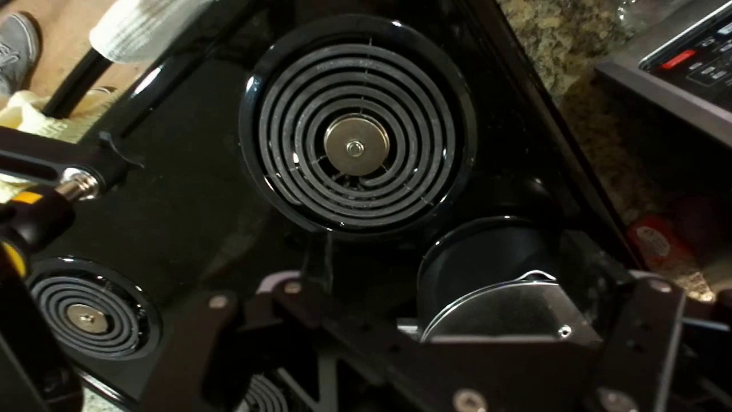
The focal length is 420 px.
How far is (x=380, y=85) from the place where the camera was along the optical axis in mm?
372

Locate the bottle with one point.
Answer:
[635,11]

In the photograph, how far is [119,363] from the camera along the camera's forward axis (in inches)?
24.67

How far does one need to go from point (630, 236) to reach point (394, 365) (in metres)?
0.520

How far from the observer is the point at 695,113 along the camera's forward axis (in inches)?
10.09

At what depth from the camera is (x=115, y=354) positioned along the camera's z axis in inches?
23.79

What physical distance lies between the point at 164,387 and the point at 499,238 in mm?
376

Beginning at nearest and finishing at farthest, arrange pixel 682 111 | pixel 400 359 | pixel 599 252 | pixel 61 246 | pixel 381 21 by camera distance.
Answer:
1. pixel 400 359
2. pixel 599 252
3. pixel 682 111
4. pixel 381 21
5. pixel 61 246

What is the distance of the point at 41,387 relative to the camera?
182mm

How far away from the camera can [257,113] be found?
1.324 feet

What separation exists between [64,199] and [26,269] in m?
0.050

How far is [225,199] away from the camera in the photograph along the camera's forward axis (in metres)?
0.463

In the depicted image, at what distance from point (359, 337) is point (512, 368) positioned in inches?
1.29

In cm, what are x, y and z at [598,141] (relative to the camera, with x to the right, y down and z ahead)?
(24.6, -7.1, 44.9)

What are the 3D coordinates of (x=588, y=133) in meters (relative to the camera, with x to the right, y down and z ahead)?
(0.234, -0.078, 0.447)

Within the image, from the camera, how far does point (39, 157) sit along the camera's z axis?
249 millimetres

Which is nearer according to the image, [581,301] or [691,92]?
[581,301]

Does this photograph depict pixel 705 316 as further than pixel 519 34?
No
